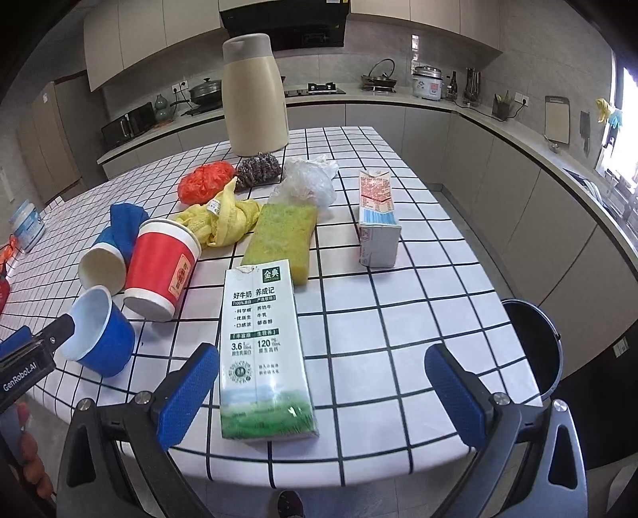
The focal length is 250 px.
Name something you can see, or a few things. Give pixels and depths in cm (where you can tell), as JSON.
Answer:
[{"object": "red cup", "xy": [161, 270], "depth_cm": 18.1}, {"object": "clear plastic bag", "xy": [307, 179]}, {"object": "black trash bin", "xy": [534, 347]}, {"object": "tall beige jug", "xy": [253, 95], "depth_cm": 35.0}, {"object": "yellow sponge", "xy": [283, 238], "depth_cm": 23.1}]

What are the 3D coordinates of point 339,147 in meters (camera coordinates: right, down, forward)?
(0.039, -0.256, 0.448)

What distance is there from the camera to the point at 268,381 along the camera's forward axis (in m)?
0.128

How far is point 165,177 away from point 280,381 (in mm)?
529

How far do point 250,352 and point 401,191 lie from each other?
0.295 meters

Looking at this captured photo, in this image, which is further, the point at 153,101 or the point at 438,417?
the point at 153,101

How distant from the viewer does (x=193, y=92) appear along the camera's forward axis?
1.305m

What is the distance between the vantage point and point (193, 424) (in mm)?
137

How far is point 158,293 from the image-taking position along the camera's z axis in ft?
0.561

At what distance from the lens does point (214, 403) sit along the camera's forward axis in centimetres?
15.0

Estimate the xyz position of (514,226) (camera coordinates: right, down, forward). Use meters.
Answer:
(1.147, -0.277, 1.091)

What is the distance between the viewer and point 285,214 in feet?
0.845

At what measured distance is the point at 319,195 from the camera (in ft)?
0.871

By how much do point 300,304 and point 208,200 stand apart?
22.0cm

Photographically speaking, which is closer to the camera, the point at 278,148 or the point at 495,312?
the point at 495,312

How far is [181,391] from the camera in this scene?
0.245 ft

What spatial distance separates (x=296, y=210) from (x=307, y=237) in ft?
0.145

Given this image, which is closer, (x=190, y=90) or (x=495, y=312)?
(x=495, y=312)
